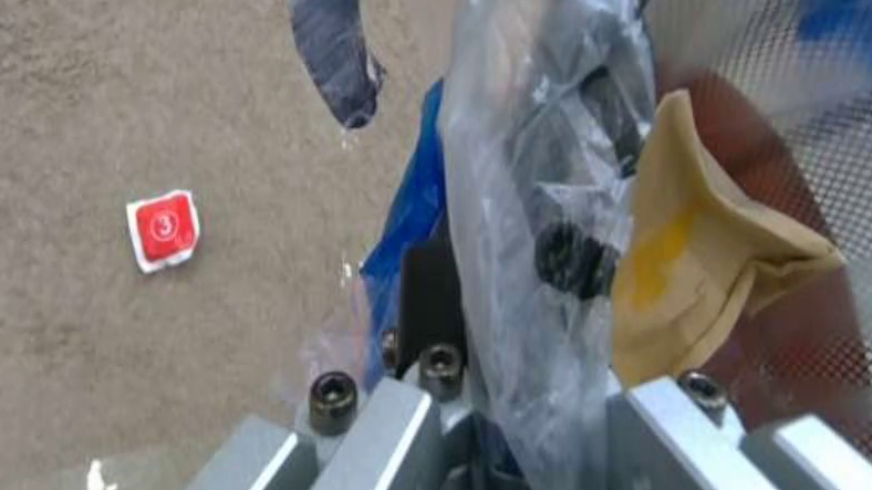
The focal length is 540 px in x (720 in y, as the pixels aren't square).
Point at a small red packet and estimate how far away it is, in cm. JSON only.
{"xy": [164, 230], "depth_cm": 40.7}
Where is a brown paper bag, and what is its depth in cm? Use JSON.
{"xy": [705, 253], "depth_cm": 18.2}
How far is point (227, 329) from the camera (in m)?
0.406
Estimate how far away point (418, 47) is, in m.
0.538
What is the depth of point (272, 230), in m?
0.439
